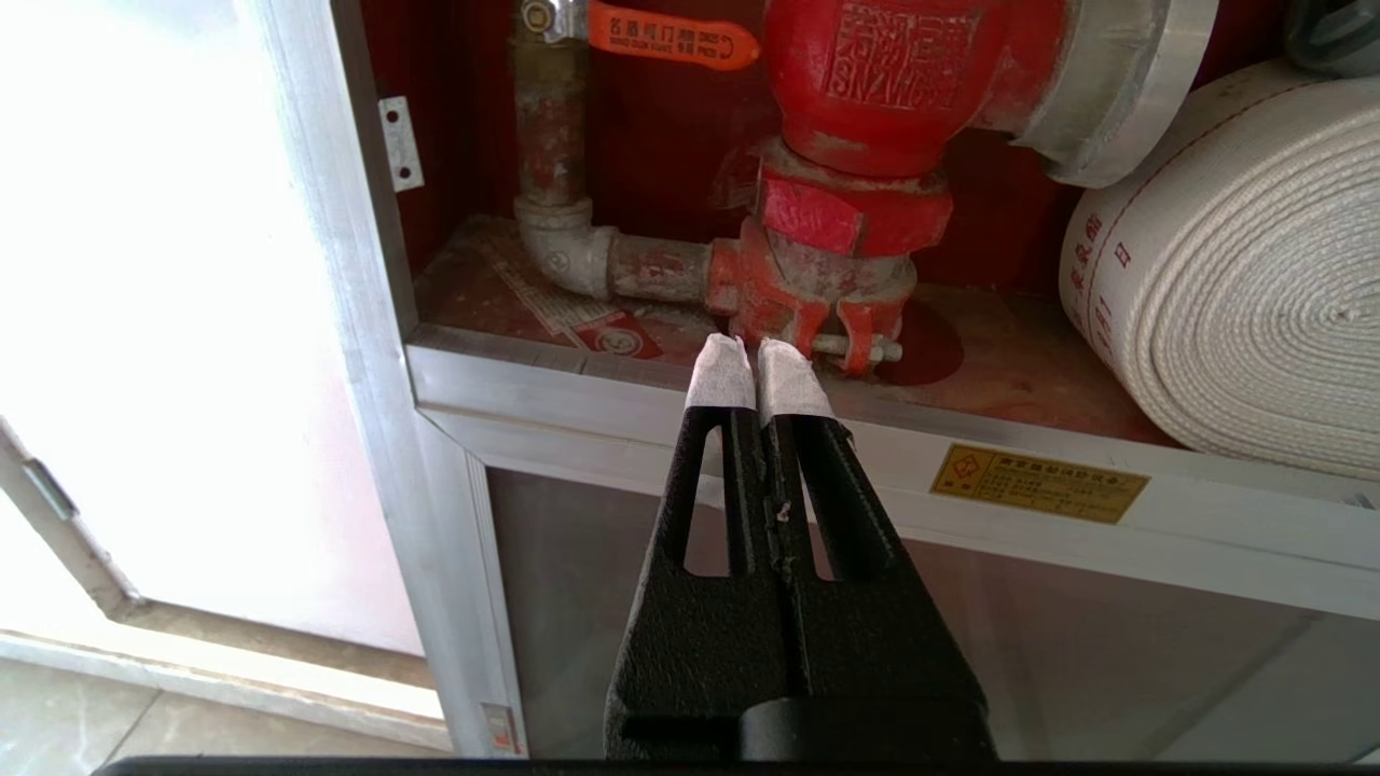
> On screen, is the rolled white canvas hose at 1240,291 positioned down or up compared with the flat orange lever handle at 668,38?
down
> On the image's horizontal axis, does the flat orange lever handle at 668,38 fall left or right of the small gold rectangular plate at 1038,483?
left
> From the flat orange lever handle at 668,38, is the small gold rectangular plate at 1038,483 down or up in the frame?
down
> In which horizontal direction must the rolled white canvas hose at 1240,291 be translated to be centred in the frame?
left
